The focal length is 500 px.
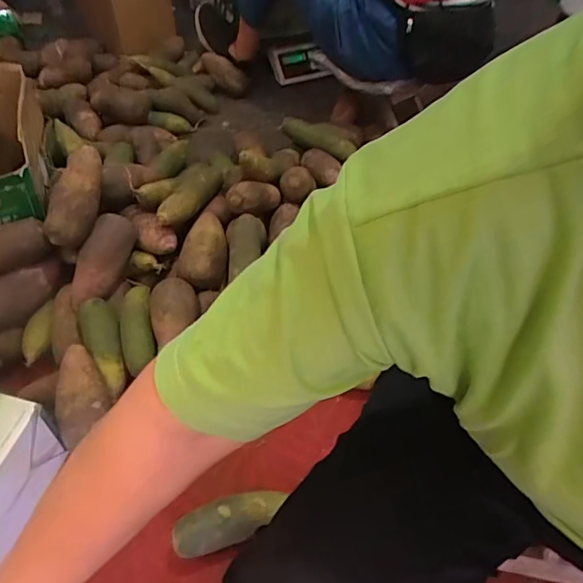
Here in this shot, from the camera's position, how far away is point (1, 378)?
826mm

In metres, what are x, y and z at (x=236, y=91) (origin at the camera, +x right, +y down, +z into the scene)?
(-0.161, -0.585, 1.461)

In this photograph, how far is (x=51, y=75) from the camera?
142.3 centimetres

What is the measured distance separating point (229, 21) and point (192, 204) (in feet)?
3.32

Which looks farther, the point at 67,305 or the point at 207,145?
the point at 207,145

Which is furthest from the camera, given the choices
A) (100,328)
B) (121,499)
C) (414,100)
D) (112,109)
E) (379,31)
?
(112,109)

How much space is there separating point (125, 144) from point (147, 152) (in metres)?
0.07

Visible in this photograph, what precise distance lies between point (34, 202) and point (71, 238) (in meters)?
0.10

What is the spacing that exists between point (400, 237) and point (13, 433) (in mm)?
648

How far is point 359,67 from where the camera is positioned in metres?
1.11

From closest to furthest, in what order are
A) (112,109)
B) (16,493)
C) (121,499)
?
(121,499)
(16,493)
(112,109)

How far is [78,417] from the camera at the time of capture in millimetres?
724

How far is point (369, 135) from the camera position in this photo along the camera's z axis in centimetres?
124.0

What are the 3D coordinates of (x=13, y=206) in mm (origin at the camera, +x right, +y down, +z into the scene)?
(-466, -142, 835)

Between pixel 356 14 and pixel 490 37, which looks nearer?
pixel 356 14

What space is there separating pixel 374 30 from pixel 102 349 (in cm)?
83.2

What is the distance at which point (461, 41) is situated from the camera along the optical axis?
114.0 cm

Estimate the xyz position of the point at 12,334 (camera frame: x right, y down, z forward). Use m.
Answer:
(-0.487, 0.075, 0.869)

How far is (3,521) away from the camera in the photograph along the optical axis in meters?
0.64

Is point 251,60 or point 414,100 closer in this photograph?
point 414,100

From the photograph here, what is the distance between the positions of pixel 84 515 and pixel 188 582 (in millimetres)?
458

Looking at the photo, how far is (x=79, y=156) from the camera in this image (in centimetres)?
81.2

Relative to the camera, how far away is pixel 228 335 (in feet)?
0.88
